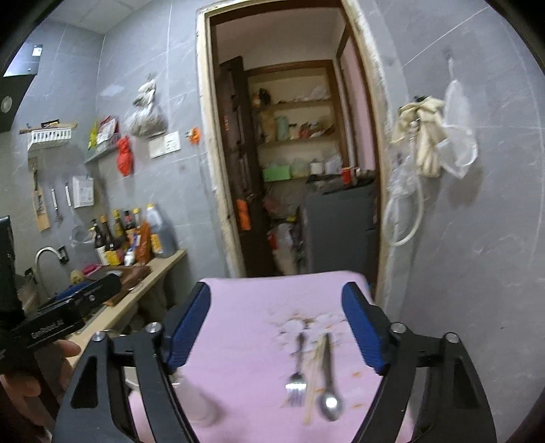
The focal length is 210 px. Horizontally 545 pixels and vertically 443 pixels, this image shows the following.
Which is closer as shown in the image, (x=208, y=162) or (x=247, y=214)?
(x=208, y=162)

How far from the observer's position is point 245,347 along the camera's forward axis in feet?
1.26

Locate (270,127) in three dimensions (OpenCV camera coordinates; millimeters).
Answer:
(-36, -1002, 1891)

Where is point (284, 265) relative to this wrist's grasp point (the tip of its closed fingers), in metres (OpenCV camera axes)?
(0.092, 0.284, 1.750)

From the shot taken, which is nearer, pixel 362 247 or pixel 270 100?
pixel 362 247

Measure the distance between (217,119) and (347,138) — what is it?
1.37m

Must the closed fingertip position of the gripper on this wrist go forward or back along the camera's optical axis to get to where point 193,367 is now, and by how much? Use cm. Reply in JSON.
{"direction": "forward", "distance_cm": 20.5}

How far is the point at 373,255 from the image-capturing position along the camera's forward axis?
1239 mm

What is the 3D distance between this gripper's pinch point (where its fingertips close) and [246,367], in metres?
0.31

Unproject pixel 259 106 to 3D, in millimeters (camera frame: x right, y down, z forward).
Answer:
(-140, -1209, 1804)

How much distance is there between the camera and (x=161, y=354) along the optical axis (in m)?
0.06

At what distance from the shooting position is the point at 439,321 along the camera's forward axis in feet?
1.73

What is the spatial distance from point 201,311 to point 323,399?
0.29 m

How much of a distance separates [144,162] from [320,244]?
1.07m

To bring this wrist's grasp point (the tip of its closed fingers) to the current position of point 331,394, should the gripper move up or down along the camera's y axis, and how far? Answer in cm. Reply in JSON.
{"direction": "down", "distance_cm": 22.6}

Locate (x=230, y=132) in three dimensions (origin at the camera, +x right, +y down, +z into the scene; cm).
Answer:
(-34.3, -77.3, 150.4)

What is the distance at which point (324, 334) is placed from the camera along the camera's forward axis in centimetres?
39.2

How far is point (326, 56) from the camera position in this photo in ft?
4.87

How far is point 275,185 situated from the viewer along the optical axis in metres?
2.04

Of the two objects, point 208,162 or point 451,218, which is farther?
point 208,162

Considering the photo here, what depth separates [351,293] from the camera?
102 mm

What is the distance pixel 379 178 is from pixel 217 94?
81.4 centimetres

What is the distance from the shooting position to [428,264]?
652 mm

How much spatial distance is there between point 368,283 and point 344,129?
54.03 inches

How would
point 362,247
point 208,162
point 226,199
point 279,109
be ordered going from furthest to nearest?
point 279,109 > point 362,247 > point 226,199 > point 208,162

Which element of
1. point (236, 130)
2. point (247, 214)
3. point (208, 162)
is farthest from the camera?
point (247, 214)

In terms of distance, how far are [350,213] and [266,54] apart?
179.3cm
